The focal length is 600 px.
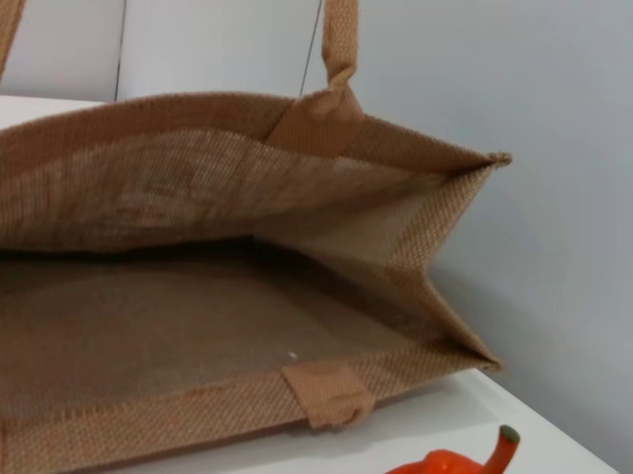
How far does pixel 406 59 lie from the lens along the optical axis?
0.474 m

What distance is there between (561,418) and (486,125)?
8.06 inches

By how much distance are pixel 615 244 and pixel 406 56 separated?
214 millimetres

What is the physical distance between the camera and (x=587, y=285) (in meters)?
0.380

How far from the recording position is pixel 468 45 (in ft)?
1.410

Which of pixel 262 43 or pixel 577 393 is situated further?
pixel 262 43

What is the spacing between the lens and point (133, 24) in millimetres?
895

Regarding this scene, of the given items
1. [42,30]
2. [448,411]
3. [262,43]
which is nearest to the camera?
[448,411]

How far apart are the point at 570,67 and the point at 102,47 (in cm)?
74.9

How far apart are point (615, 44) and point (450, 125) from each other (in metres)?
0.125

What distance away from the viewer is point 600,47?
359 millimetres

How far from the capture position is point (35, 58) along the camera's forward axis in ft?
2.877

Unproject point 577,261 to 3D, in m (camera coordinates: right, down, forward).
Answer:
(0.161, 0.015, 0.384)

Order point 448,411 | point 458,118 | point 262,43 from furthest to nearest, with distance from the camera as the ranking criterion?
point 262,43, point 458,118, point 448,411

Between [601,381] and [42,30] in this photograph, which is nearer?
[601,381]

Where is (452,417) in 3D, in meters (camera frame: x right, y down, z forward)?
(0.067, 0.093, 0.313)

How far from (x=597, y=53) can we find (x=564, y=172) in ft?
0.239

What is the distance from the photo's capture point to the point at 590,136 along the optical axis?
0.369m

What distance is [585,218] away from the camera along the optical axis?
14.85 inches

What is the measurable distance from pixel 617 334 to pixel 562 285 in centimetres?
4.4

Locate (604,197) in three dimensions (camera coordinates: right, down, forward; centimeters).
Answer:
(17.1, -2.5, 36.6)

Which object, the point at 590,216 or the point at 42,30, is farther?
the point at 42,30

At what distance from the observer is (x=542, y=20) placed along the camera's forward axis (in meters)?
0.385
